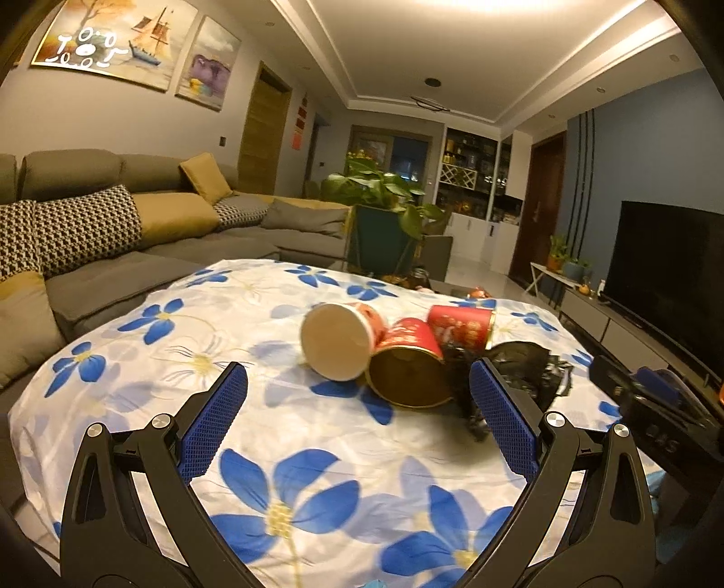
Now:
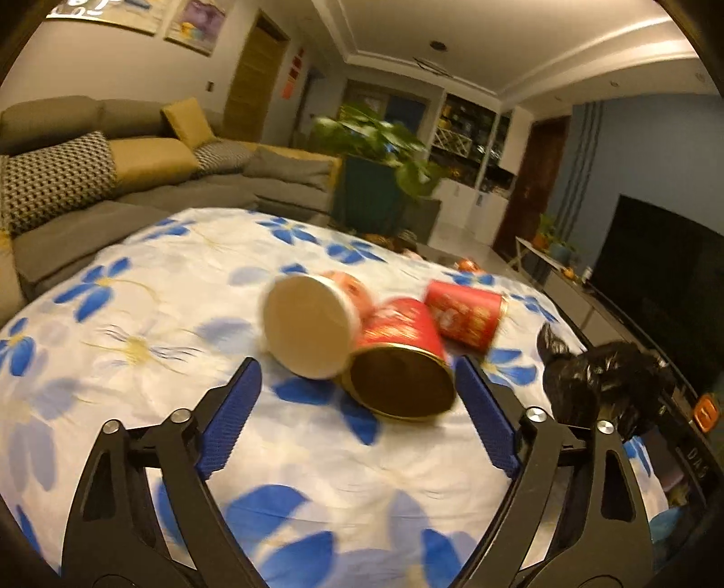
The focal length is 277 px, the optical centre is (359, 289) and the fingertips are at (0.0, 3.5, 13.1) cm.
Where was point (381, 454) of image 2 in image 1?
[394, 431]
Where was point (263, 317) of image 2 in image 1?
[300, 340]
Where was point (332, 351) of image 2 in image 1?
[356, 361]
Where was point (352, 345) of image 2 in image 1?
[368, 351]
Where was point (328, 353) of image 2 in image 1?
[353, 363]
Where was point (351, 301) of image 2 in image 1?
[367, 321]
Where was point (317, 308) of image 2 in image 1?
[342, 330]
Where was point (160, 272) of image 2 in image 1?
[211, 309]
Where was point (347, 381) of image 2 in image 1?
[366, 379]
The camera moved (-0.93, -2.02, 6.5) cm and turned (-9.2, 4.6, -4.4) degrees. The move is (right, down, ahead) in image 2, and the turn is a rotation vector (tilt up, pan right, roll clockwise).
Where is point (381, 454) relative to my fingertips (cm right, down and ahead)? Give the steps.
Match in image 1: (394, 431)
Lens distortion: significant, but it mostly cancels in the depth
Corrected for the turn = (394, 431) rotated by (9.2, -4.6, 4.4) degrees = (361, 379)
Shift in y = 379 - 454 = -75 px
Pixels from centre = 379 - 289 = 90 px
Depth = (focal length * move down - pixels from centre * move ahead) / shift = (277 * (-2.02) - 90 * 6.5) / (-75) = (-559.54 - 585) / (-75) = -1144.54 / (-75) = 15.3 cm
Right of the camera: about 1.4 cm
Down from the camera: about 10.5 cm
Offset = (right, down, depth) - fingertips = (1.4, 10.5, 15.3) - (0.0, 3.5, 13.1) = (1.4, 7.0, 2.2) cm
Between the fingers? no
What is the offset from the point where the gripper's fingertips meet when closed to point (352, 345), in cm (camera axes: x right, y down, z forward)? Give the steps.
Match in image 1: (368, 351)
Lens distortion: small
Corrected for the turn = (368, 351) rotated by (9.2, -4.6, 4.4) degrees = (343, 305)
Shift in y = 305 - 345 = -40 px
Pixels from centre = 305 - 289 = 16 px
Depth = (focal length * move down - pixels from centre * move ahead) / shift = (277 * (-2.02) - 16 * 6.5) / (-40) = (-559.54 - 104) / (-40) = -663.54 / (-40) = 16.6 cm
Right of the camera = (x - centre x) * depth / focal length = (352 - 359) * 16.6 / 277 = -0.4 cm
Down from the camera = (y - centre y) * depth / focal length = (345 - 289) * 16.6 / 277 = 3.4 cm
Offset = (right, down, depth) - fingertips = (-0.4, 3.4, 16.6) - (0.0, 3.5, 13.1) = (-0.4, -0.1, 3.5) cm
Between the fingers? no
